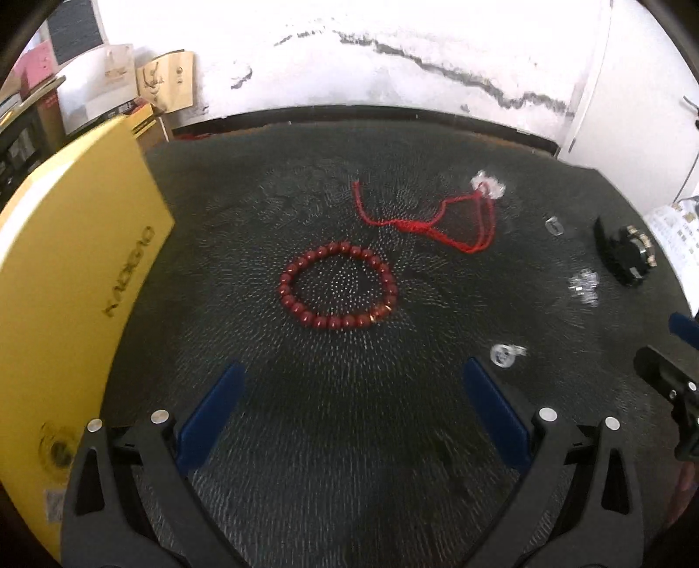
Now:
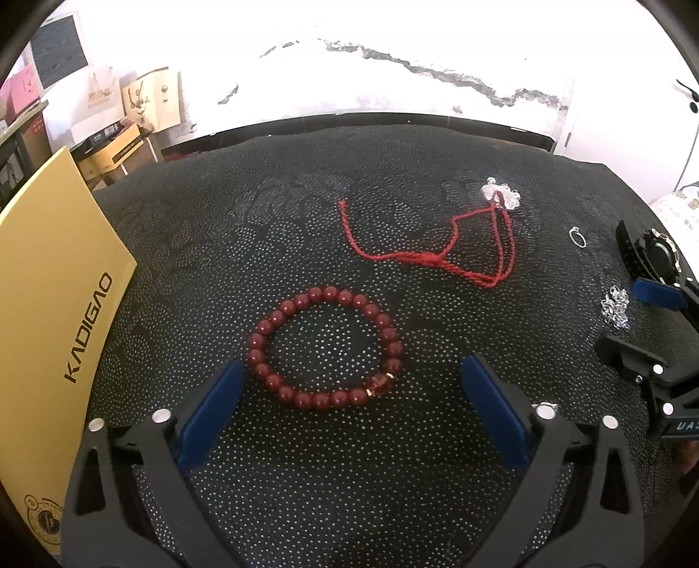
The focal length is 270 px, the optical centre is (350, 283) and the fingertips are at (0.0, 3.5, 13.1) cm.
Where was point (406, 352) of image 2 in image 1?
[400, 294]
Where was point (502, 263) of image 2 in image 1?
[482, 237]
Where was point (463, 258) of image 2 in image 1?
[450, 230]
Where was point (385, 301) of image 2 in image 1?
[386, 257]
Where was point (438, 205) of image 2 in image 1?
[433, 190]
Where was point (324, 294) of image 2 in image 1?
[339, 248]
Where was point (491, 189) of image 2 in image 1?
[478, 180]
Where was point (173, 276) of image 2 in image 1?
[210, 233]
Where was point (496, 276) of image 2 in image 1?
[475, 246]
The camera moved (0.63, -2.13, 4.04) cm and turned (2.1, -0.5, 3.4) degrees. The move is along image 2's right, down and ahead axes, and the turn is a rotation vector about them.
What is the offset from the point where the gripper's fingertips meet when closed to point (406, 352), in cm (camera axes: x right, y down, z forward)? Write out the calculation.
In image 1: (400, 294)
Lens distortion: small
With the camera's turn undone = (400, 294) rotated by (-2.1, 0.5, -3.4) degrees = (403, 301)
Disparity in y = 301 - 352 = -51 px
Pixels from centre = 301 - 283 = 18 px
Depth = (focal length * move down - pixels from centre * move ahead) / disparity = (270 * (-2.13) - 18 * 4.04) / (-51) = (-575.1 - 72.72) / (-51) = -647.82 / (-51) = 12.7 cm
Right of the camera ≈ 2.8 cm
Down from the camera ≈ 3.4 cm
Offset = (right, down, depth) - fingertips = (2.8, 3.4, 12.7) - (0.0, 3.5, 13.1) = (2.8, -0.1, -0.4) cm
Between the fingers? maybe
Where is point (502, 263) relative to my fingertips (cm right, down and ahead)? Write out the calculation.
In image 1: (482, 237)
Lens distortion: too large to triangulate
Depth by eye ≈ 14.7 cm
Right of the camera ≈ 9.4 cm
Down from the camera ≈ -1.2 cm
Offset = (right, down, depth) - fingertips = (9.4, -1.2, 14.7) - (0.0, 3.5, 13.1) = (9.4, -4.7, 1.6) cm
Between the fingers? no
